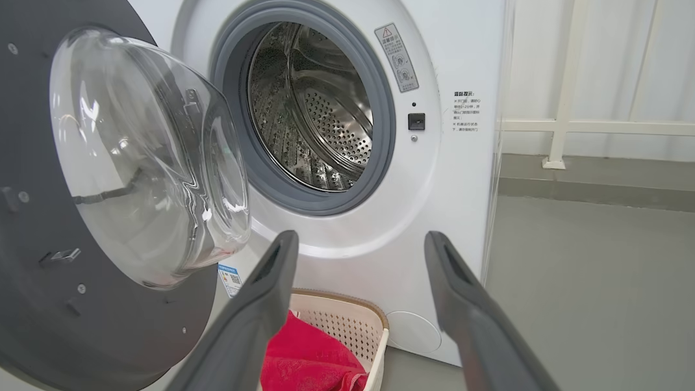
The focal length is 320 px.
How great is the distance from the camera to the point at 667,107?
39.93 inches

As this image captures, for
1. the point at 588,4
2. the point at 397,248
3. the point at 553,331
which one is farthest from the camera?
the point at 588,4

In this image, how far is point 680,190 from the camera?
0.93 meters

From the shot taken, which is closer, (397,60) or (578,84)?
(397,60)

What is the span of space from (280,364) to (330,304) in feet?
0.45

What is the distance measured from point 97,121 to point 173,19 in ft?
1.14

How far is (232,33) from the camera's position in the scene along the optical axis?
1.591 ft

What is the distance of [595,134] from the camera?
1.17m

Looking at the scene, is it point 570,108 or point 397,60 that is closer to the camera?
point 397,60

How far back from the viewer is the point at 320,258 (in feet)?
1.91

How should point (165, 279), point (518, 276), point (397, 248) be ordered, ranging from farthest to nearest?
1. point (518, 276)
2. point (397, 248)
3. point (165, 279)

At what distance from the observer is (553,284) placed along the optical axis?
750 mm

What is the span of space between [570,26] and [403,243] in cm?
99.5

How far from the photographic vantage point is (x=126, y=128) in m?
0.26

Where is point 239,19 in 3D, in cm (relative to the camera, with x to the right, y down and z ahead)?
(-15.7, -25.4, 47.3)

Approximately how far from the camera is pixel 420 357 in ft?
1.99

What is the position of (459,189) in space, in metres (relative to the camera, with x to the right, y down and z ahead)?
(0.146, -0.008, 0.416)

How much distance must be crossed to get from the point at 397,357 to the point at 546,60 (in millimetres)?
1102

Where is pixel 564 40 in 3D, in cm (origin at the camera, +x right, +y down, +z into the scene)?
(71.8, -51.3, 105.5)

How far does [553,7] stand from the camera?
1041 millimetres

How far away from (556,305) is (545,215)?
42.3 cm

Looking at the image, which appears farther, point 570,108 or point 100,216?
point 570,108

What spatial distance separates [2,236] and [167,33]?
44.4 cm
